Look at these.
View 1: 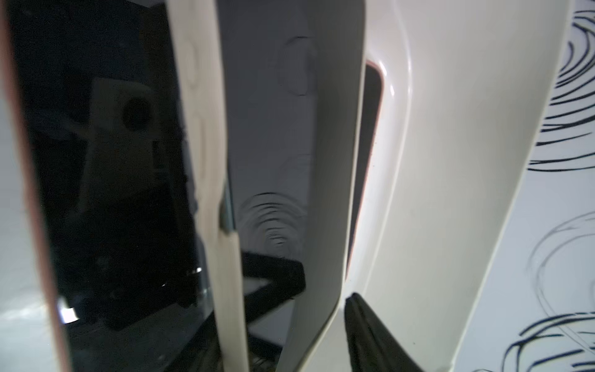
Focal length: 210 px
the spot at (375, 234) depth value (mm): 177
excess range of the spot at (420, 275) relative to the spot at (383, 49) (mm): 23
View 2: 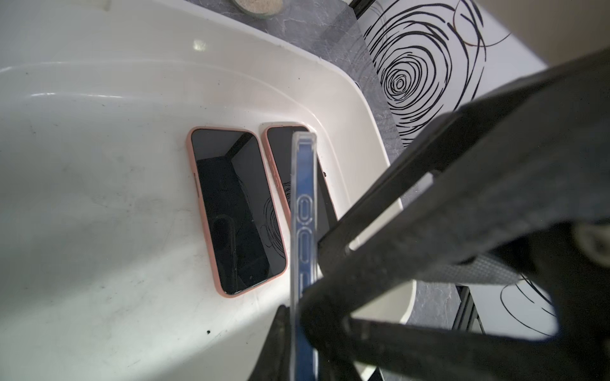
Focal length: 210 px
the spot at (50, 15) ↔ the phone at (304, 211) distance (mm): 179
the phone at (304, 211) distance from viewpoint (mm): 88
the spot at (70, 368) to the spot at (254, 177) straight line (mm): 175
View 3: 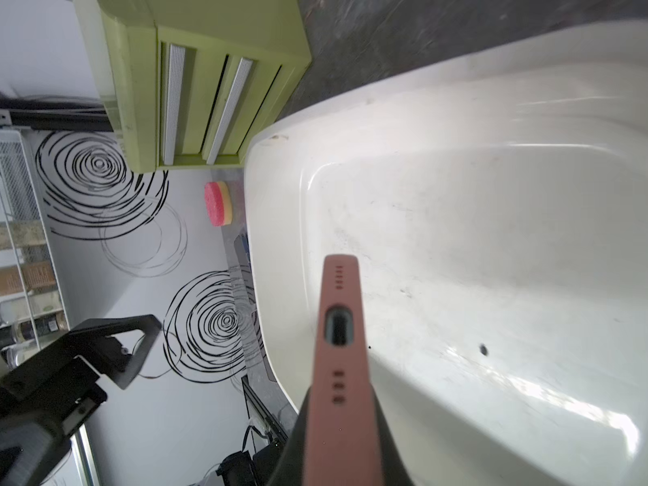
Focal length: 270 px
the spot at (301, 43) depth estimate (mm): 298
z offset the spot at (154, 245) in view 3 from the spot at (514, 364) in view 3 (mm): 599
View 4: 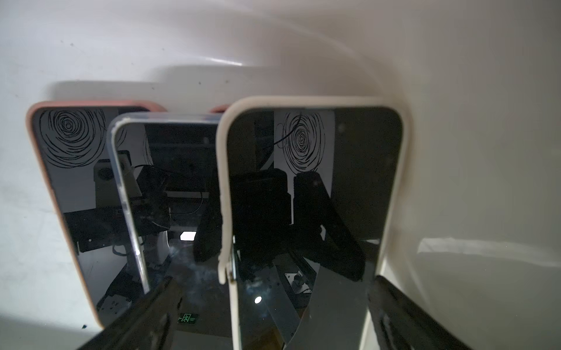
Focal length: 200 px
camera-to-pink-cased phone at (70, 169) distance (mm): 107
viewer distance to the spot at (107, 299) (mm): 132
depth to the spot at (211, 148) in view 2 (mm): 204
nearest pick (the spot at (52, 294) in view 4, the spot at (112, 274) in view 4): spot at (112, 274) in view 4
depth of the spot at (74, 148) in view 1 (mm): 64
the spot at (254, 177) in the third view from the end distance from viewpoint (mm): 226
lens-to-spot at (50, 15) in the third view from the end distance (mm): 120
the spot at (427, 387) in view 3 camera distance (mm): 239
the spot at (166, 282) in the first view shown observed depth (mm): 83
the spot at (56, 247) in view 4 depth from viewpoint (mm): 137
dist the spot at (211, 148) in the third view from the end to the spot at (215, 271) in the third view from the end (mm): 106
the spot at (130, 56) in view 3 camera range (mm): 241
